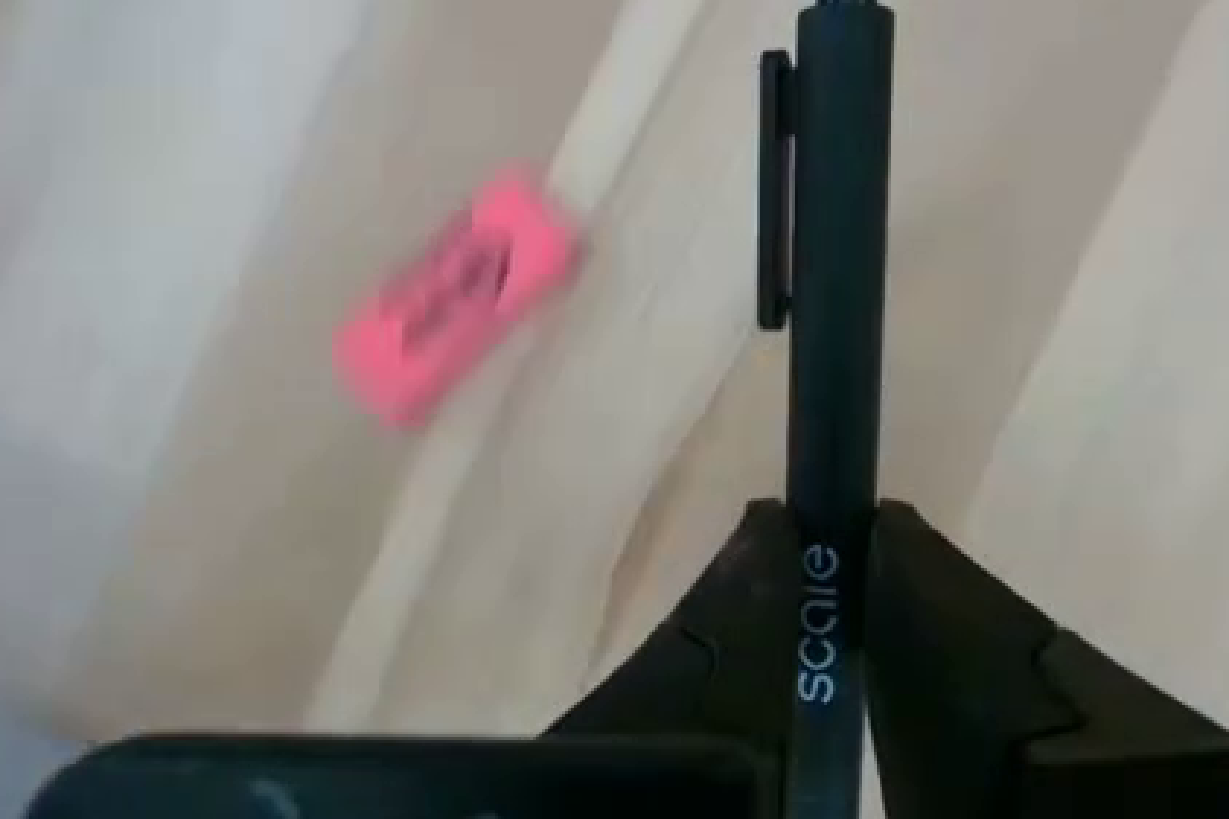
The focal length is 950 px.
**Question:** If you cut the photo in half but wanted to keep the pink eraser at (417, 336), which half would you throw away, left or right? Return JSON.
**Answer:** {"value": "right"}

**Question:** If arms enter from the left and right edges of the photo and the nearer arm always does the grasp, should the left arm take the pink eraser? Return JSON.
**Answer:** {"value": "yes"}

